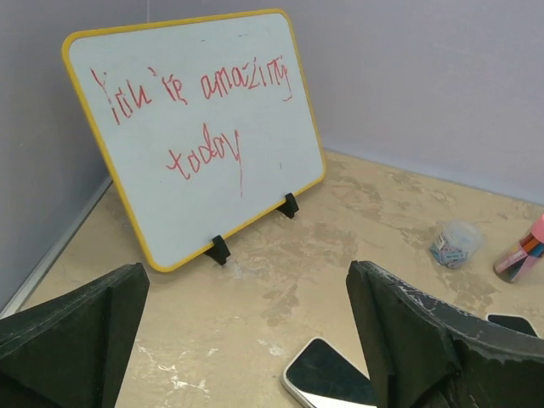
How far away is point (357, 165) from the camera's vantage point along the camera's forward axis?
738mm

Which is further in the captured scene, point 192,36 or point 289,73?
point 289,73

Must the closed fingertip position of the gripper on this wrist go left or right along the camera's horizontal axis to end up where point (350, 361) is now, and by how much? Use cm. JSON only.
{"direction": "right", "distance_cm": 10.2}

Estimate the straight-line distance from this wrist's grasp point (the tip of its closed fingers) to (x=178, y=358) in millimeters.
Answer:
297

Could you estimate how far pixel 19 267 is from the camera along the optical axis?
0.42 metres

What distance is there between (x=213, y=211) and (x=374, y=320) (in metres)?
0.38

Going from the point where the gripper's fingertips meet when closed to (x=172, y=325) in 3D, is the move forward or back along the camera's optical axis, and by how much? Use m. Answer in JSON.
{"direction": "forward", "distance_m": 0.270}

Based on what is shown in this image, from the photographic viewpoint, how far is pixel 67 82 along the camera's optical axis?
0.45 m

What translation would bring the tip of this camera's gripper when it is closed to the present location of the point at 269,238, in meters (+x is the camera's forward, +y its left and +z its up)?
(0.398, -0.006, -0.025)

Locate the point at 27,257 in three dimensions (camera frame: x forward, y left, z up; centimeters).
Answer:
(43.4, 29.6, -6.4)

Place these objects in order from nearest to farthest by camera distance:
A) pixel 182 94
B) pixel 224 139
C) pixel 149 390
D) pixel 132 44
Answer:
pixel 149 390 → pixel 132 44 → pixel 182 94 → pixel 224 139

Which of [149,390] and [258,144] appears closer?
[149,390]

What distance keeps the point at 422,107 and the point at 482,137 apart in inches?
5.48

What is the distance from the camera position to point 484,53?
0.62 metres

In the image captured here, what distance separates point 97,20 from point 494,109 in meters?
0.68

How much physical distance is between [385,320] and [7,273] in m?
0.45

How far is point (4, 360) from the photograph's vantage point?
0.215ft

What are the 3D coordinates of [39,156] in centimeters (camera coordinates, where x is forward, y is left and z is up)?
(43.1, 27.8, 5.6)

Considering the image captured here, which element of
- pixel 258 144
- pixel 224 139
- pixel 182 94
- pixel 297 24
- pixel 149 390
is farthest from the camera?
pixel 297 24

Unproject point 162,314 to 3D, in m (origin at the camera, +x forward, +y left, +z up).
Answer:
(0.424, 0.128, -0.130)

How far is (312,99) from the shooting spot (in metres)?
0.72

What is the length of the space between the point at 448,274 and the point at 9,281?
59.7 cm

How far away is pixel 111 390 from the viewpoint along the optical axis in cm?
11.3

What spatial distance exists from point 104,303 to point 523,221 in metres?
0.81

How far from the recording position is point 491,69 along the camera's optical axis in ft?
2.08

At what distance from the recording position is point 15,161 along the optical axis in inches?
15.45
